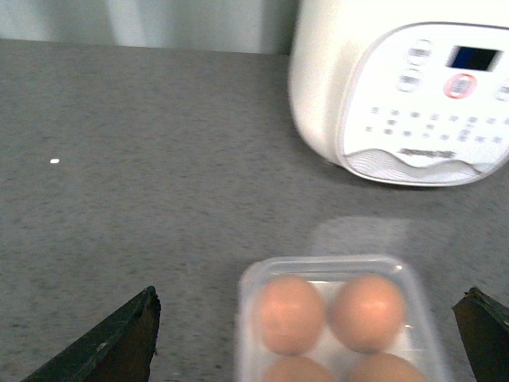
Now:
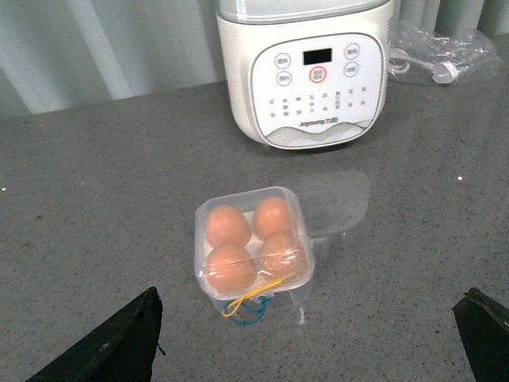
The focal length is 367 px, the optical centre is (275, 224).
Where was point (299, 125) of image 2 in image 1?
[398, 152]
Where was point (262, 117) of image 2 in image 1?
[351, 129]
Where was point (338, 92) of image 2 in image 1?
[473, 119]
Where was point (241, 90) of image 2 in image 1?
[329, 80]
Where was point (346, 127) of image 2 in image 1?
[458, 168]
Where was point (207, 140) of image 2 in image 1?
[244, 134]
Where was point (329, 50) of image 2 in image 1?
[494, 53]
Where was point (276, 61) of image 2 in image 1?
[411, 51]
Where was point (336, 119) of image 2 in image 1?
[451, 154]
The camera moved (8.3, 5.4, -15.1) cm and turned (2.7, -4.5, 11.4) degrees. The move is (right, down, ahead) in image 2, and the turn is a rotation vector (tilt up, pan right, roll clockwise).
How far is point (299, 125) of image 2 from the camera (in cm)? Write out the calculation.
Same point in image 1: (398, 152)
Lens distortion: small
Corrected for the turn = (398, 152) rotated by (-2.7, 4.5, -11.4) degrees = (414, 142)
Disparity in x = 414 - 299 = 115 px
Pixels from centre = 414 - 275 = 139 px
Depth = (focal length * move right - pixels from centre * move ahead) / disparity = (367 * 8.3 - 139 * (-15.1)) / 115 = (3046.1 - (-2098.9)) / 115 = 5145 / 115 = 44.7 cm
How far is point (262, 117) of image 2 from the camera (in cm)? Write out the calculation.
Same point in image 1: (351, 129)
Lens distortion: small
Corrected for the turn = (351, 129) rotated by (-2.7, 4.5, -11.4) degrees = (361, 130)
Disparity in x = 361 - 262 = 99 px
Pixels from centre = 361 - 275 = 86 px
Depth = (focal length * move right - pixels from centre * move ahead) / disparity = (367 * 8.3 - 86 * (-15.1)) / 99 = (3046.1 - (-1298.6)) / 99 = 4344.7 / 99 = 43.9 cm
